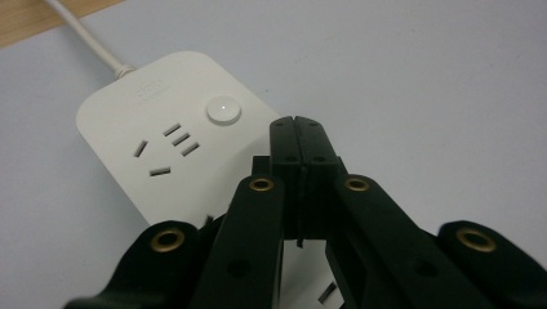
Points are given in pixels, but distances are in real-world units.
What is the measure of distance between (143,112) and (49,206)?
6.5cm

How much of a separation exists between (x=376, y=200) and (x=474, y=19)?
245mm

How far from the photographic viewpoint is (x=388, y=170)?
149 mm

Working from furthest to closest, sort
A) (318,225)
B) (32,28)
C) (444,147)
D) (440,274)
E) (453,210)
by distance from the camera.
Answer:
1. (32,28)
2. (444,147)
3. (453,210)
4. (318,225)
5. (440,274)

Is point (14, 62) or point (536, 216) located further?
point (14, 62)

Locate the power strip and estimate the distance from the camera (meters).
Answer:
(174, 148), 0.111 meters

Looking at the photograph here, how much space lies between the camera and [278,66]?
0.187 metres

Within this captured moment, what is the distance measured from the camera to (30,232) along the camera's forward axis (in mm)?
122

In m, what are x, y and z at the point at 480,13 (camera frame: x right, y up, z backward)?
(0.177, 0.120, -0.235)

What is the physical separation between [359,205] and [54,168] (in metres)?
0.148

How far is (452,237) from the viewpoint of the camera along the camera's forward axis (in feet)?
0.199

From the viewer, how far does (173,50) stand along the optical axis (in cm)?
18.8

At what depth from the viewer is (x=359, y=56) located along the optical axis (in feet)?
0.646

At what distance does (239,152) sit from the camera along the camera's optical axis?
0.369 ft

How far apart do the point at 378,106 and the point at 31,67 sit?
0.215m

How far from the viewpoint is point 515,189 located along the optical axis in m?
0.148

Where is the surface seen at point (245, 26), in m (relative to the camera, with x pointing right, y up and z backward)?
(-0.020, 0.095, -0.208)

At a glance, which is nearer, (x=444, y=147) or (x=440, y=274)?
(x=440, y=274)
